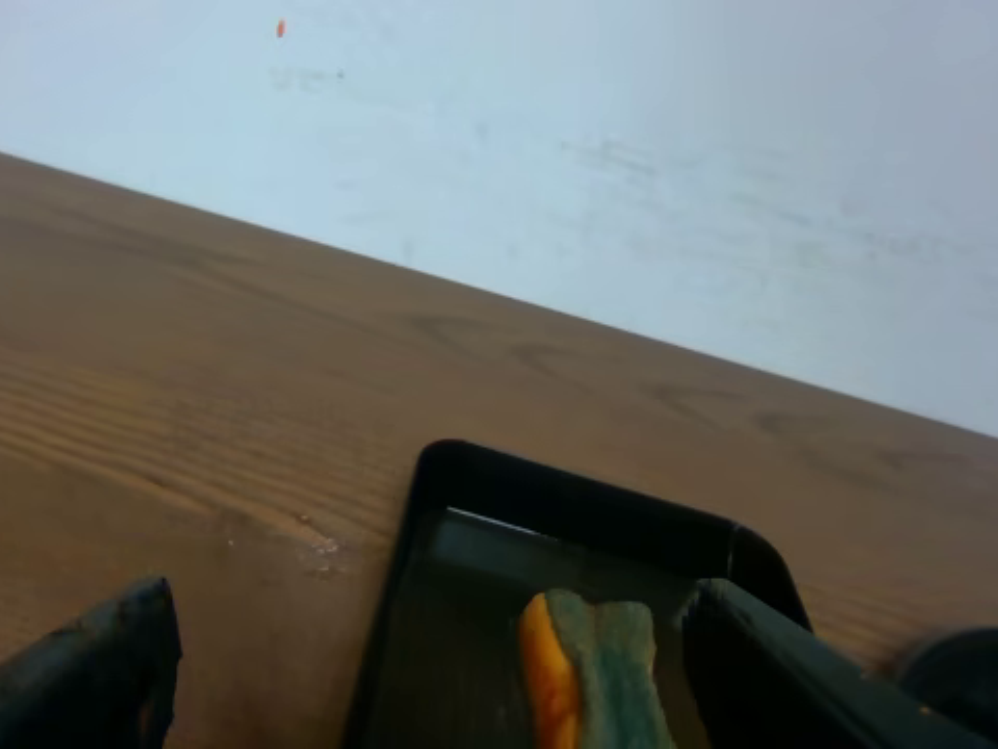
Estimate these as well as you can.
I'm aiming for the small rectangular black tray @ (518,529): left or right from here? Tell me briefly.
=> right
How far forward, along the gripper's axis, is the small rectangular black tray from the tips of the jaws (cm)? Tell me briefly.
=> 21.1 centimetres ahead.
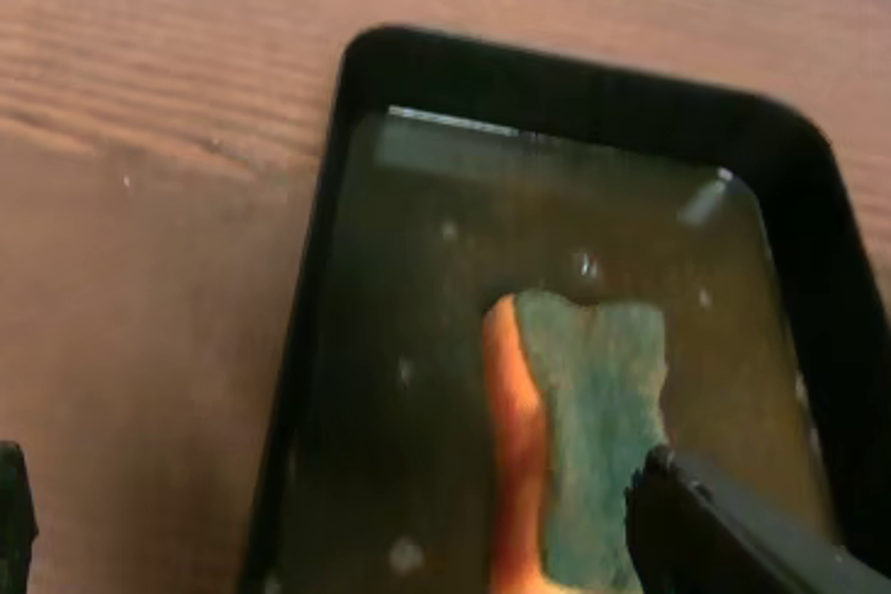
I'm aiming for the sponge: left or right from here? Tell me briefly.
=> right
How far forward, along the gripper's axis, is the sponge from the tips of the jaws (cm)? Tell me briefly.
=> 12.2 centimetres ahead.
